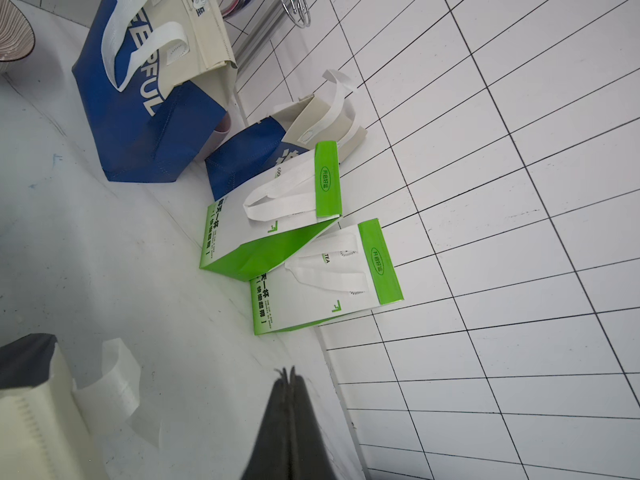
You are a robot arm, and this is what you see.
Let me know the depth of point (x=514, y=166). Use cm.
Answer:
It's roughly 45.3 centimetres from the lens.
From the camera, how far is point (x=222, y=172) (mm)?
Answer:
505 millimetres or so.
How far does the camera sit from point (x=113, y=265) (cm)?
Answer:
Close to 34.1 centimetres.
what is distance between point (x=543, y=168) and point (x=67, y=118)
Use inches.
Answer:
Somewhere around 27.8 inches.
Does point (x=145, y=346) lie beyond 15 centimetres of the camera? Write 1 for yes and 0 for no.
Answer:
1
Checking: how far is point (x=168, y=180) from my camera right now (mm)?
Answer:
I'd estimate 442 millimetres.
